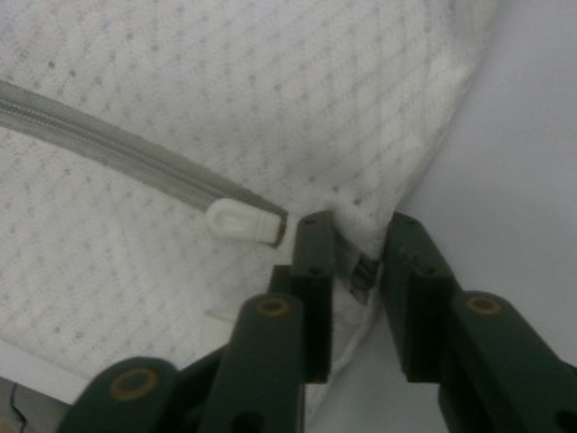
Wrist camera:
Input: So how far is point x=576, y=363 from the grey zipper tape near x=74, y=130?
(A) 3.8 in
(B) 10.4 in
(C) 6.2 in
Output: (C) 6.2 in
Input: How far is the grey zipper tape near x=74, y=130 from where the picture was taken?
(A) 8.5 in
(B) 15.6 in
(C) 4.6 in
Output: (C) 4.6 in
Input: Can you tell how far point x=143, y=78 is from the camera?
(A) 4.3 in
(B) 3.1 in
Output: (A) 4.3 in
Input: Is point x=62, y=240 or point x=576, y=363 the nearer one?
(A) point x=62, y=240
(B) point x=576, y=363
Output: (B) point x=576, y=363
